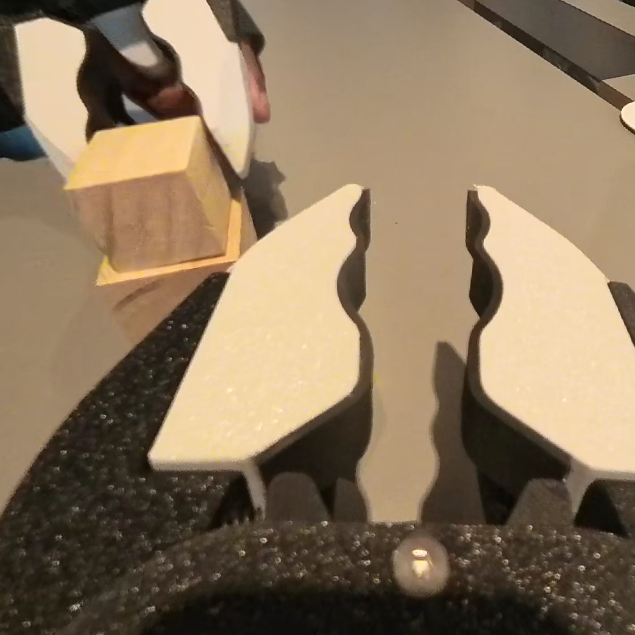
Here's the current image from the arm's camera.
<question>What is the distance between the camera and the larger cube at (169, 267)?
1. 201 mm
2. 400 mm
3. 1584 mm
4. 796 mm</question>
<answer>1.</answer>
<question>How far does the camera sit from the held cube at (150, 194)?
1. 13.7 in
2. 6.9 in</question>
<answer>2.</answer>
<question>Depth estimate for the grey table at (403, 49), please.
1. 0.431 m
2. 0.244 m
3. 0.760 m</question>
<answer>1.</answer>
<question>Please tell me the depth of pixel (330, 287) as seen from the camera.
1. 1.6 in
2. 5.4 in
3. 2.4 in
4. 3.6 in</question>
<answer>4.</answer>
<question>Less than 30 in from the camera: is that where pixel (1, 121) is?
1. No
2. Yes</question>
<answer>2.</answer>
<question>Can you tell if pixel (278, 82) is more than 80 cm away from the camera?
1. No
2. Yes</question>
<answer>1.</answer>
